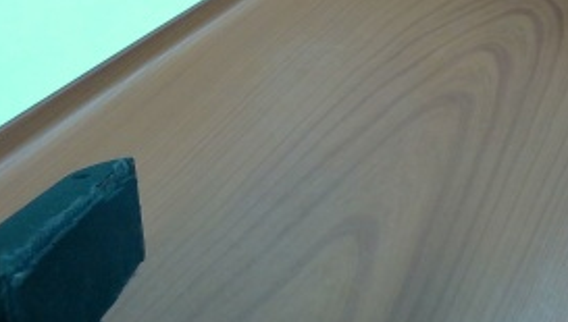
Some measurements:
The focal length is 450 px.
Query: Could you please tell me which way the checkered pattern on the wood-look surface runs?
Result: The wood-look surface isn't checkered; it has a curved wood-grain pattern.
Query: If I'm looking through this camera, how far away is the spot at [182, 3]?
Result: It's roughly 27.6 cm from the lens.
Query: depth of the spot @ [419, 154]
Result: I'd estimate 19.6 cm.
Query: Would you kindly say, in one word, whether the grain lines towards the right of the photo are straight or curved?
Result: Curved
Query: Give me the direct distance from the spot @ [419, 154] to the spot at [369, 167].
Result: It's about 2.4 cm.
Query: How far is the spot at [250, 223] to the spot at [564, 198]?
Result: I'd say 13.0 cm.
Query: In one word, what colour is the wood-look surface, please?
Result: Brown
